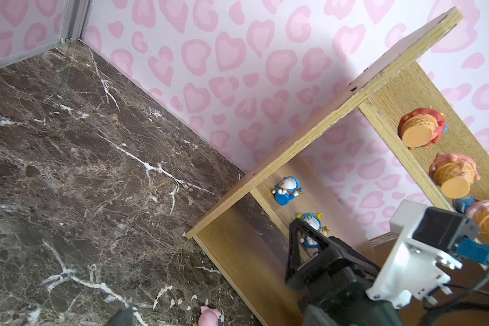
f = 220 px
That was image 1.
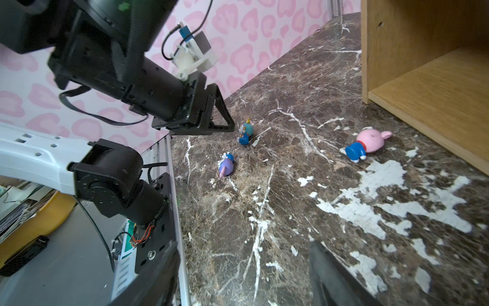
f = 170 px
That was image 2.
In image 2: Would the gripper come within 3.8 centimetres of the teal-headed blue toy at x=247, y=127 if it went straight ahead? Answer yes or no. Yes
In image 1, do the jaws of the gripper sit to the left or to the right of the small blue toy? left
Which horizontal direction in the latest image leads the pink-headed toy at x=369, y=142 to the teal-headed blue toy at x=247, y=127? left
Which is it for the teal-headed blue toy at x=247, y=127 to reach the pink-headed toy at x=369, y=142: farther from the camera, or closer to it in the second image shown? closer
